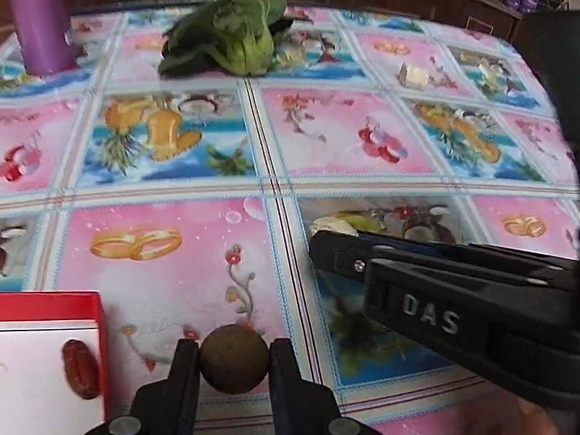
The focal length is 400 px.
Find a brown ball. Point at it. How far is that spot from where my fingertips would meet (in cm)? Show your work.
Where the fingertips would meet: at (230, 356), depth: about 13.1 cm
Brown ball: at (233, 358), depth: about 11.0 cm
Ahead = object depth - fingertip depth = 11.0 - 13.1 = -2.1 cm
Right of the fingertips: about 0.1 cm
Down from the fingertips: about -0.5 cm
Distance = sqrt(ahead^2 + right^2 + down^2) = sqrt((-2.1)^2 + 0.1^2 + (-0.5)^2) = 2.2 cm
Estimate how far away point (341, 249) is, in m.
0.171
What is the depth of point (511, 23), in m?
1.020
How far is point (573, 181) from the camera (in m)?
0.310
